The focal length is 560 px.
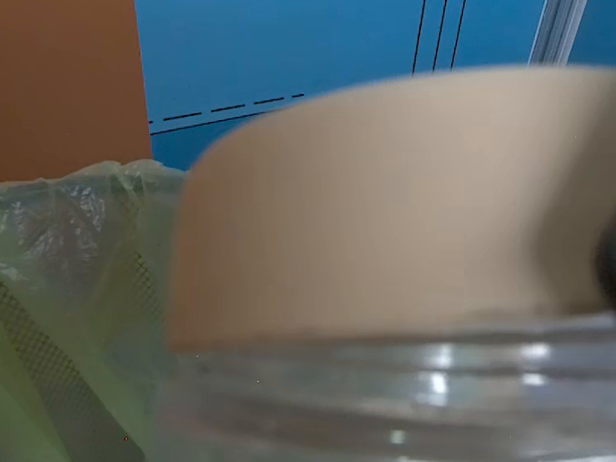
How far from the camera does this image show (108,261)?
0.289 metres

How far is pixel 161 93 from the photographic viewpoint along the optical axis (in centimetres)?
56.3

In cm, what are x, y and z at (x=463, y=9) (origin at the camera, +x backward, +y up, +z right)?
(-70.4, 26.9, 20.1)

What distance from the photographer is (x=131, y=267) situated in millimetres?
294

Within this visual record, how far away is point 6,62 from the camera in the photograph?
486mm

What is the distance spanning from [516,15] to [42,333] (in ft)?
2.338

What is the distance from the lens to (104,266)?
289 mm

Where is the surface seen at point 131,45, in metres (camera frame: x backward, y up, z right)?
(-0.522, 0.141, -0.133)

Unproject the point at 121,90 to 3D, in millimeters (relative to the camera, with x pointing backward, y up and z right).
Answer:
(-538, 109, -144)

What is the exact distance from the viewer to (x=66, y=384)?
0.298 meters

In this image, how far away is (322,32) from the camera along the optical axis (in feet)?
2.013

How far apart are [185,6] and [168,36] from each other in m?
0.028

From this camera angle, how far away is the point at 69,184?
0.282m

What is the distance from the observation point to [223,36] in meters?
0.562
